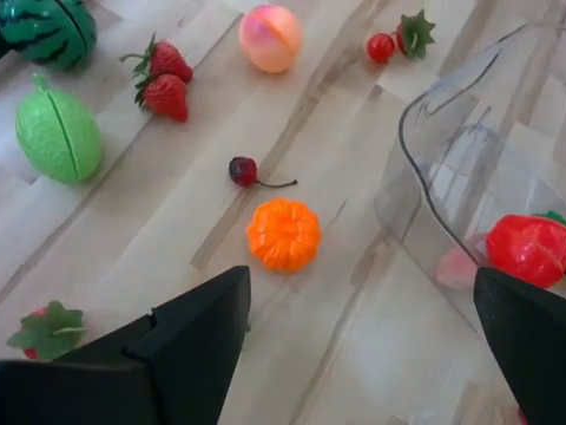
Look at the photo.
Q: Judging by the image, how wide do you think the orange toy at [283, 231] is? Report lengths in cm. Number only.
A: 5.1
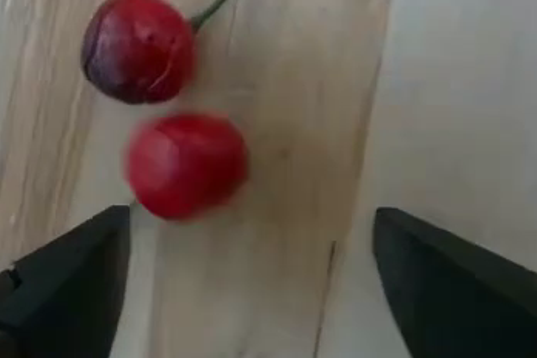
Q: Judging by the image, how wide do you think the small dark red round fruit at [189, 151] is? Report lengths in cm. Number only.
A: 2.4
